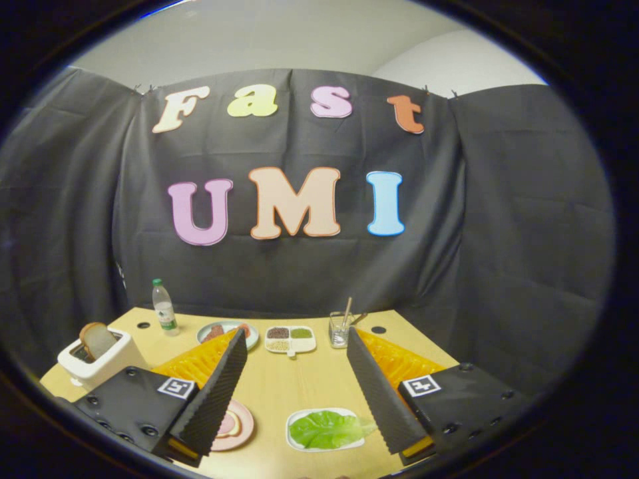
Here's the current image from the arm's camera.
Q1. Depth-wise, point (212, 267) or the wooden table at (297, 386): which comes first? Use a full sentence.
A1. Comparing point (212, 267) and the wooden table at (297, 386), the smaller distance from the camera belongs to the wooden table at (297, 386).

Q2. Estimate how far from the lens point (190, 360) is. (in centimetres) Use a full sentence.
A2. From the viewpoint of this photo, point (190, 360) is 8.2 centimetres away.

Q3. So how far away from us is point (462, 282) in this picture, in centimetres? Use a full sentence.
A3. Measured from the camera, point (462, 282) is 87.9 centimetres away.

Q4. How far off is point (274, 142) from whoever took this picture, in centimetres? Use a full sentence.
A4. Relative to the camera, point (274, 142) sits at a depth of 82.0 centimetres.

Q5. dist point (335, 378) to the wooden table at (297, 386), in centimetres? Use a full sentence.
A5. The distance of point (335, 378) from the wooden table at (297, 386) is about 10.0 centimetres.

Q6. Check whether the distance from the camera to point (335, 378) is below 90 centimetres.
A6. yes

